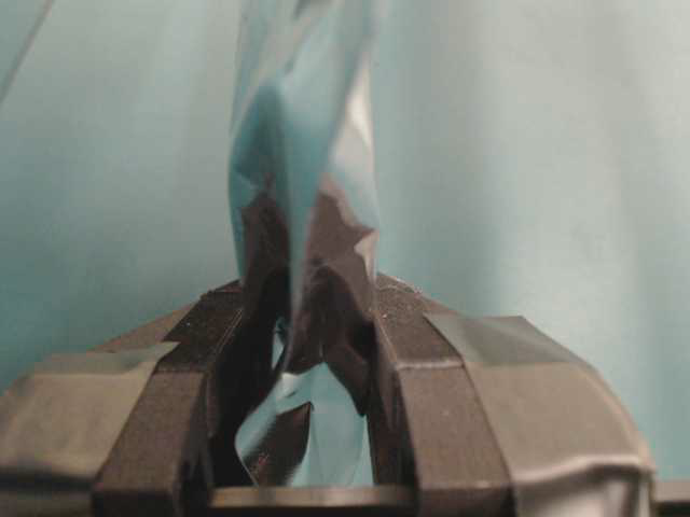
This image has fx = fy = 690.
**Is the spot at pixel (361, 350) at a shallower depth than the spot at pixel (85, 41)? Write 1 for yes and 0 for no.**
1

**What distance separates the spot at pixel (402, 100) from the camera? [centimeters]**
20.6

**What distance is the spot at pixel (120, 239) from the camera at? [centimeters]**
17.2

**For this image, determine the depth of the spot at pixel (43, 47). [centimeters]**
21.3

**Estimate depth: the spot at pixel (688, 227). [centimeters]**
18.0

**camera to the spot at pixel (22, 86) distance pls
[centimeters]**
20.2

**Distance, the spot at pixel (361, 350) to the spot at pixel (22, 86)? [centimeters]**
14.5

